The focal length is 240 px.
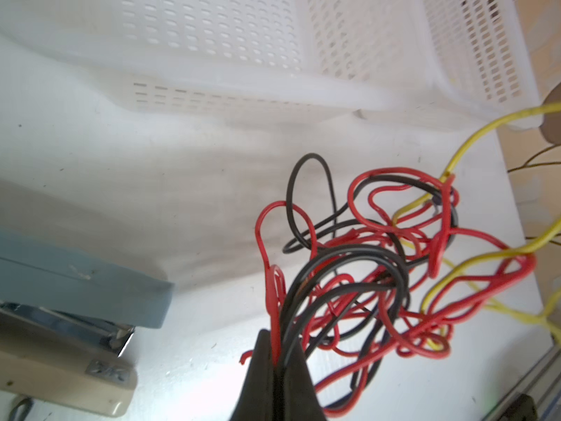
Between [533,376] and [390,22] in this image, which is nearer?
[390,22]

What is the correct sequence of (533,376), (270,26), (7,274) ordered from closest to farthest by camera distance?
(7,274), (270,26), (533,376)

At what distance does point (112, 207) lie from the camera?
0.165 m

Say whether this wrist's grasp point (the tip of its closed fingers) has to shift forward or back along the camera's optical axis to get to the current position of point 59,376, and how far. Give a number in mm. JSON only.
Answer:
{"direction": "forward", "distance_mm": 20}

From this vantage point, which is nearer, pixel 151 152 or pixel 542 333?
pixel 151 152

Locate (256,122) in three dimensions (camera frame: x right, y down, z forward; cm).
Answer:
(-2.4, -8.1, 23.0)

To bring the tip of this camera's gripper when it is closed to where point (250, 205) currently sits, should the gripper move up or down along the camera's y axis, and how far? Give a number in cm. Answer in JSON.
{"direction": "up", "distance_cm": 5.5}

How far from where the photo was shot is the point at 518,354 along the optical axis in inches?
14.80

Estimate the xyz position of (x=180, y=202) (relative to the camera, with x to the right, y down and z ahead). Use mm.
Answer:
(-80, -6, 186)

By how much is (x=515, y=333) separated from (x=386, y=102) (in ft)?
1.516

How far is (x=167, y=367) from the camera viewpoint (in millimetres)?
164

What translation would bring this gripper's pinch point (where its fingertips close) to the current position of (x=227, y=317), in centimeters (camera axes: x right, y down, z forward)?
(-4.1, 2.9, 9.3)

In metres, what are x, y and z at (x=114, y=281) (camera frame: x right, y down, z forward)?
(-0.094, 0.037, 0.132)

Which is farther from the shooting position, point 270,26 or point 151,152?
point 270,26

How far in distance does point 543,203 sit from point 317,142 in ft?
1.795

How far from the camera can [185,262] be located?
0.592 ft

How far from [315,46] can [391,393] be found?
1.186ft

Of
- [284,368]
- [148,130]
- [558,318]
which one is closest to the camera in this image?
[284,368]

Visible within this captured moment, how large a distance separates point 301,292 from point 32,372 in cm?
13.4

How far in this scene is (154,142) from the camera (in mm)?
185

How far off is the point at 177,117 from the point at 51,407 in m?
0.196

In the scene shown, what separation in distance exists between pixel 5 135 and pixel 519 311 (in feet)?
2.184

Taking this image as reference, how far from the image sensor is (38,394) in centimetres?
10.9

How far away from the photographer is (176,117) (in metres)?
0.196

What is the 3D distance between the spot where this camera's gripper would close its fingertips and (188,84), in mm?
109

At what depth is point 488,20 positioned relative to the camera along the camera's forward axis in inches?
13.30

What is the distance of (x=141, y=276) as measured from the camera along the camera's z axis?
0.139 metres
